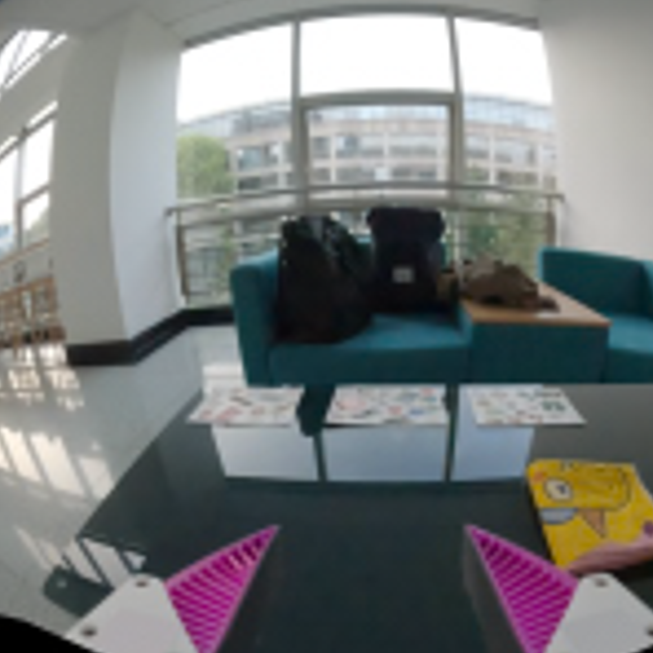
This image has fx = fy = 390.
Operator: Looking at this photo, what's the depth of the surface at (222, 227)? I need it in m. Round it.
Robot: About 3.26 m from the camera.
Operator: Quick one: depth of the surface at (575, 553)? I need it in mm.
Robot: Roughly 289 mm from the viewpoint.
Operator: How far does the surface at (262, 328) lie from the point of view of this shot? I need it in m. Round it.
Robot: The camera is 1.15 m from the surface at (262, 328).
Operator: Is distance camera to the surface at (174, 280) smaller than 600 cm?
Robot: Yes.
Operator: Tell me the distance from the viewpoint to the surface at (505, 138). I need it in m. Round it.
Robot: I'd estimate 2.67 m.
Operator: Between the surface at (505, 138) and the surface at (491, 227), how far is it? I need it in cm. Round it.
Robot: I'd say 80 cm.
